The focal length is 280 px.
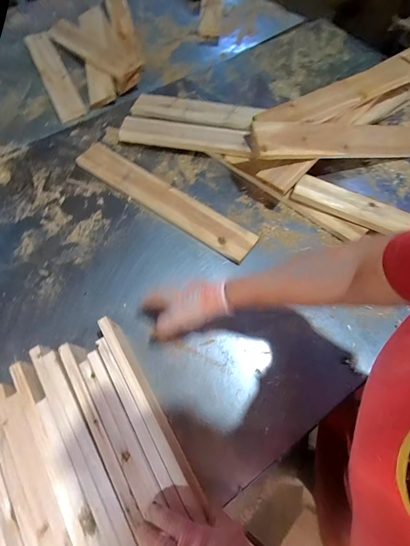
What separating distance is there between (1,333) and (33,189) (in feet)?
1.33

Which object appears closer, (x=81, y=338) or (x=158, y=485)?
(x=158, y=485)

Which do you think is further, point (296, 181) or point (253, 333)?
point (296, 181)

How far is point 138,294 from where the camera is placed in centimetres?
62.8

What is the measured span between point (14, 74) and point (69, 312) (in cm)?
104.2

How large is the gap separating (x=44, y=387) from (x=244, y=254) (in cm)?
47.1

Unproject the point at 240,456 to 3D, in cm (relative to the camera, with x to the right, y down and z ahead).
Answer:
(6.5, 34.0, 51.8)

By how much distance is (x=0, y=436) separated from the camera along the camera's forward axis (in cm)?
44.7

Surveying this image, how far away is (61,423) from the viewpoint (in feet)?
1.48

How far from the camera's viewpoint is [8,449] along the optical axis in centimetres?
44.0

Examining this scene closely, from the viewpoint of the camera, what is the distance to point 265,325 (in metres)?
0.59

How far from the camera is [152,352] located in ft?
1.91

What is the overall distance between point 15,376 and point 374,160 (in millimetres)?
993

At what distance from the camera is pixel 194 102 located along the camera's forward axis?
865mm

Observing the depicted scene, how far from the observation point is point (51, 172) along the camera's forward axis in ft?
2.62

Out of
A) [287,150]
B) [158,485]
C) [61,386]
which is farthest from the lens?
[287,150]

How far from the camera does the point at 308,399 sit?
54.3 centimetres

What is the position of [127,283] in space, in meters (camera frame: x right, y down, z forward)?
(-0.177, 0.023, 0.638)

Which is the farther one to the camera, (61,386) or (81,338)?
(81,338)

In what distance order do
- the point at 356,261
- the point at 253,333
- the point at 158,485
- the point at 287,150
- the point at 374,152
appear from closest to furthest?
the point at 356,261, the point at 158,485, the point at 253,333, the point at 287,150, the point at 374,152

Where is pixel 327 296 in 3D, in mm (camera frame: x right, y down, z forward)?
(172, 33, 393)

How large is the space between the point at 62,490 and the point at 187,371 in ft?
0.87

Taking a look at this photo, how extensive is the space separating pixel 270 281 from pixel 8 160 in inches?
34.04
